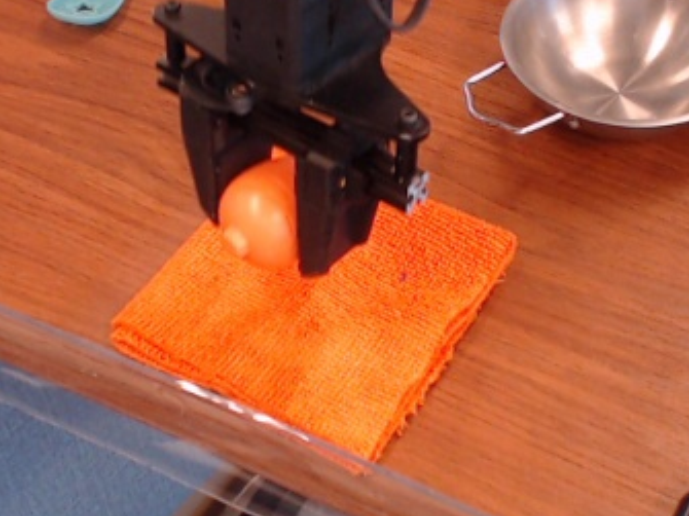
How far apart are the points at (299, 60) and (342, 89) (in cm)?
1.7
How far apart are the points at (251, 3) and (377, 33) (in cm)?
4.6
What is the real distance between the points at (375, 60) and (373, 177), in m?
0.036
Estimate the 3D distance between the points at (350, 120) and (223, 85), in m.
0.058
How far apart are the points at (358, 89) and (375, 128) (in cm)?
1.7
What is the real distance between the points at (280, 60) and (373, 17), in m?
0.036
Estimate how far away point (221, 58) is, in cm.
36.9
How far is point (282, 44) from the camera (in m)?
0.347
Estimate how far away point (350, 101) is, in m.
0.354
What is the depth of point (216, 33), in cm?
37.9
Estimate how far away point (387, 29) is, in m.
0.381
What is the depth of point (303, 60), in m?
0.351
